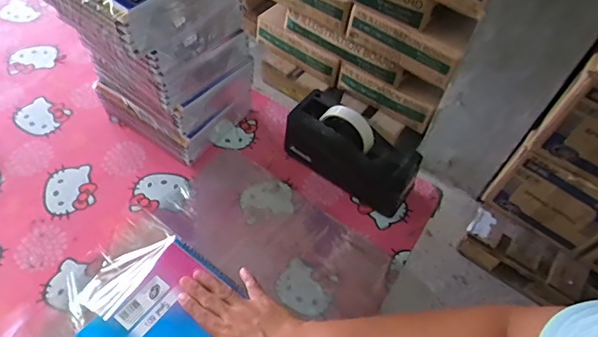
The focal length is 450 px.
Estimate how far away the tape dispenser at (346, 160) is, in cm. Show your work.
Endpoints: (293, 108), (412, 186)
Physical span ≈ 21.3 cm
Span in pixels = √((412 - 293)² + (186 - 108)²) = 142 px
Depth = focal length × physical span / span in pixels = 450 × 21.3 / 142 = 67.5 cm
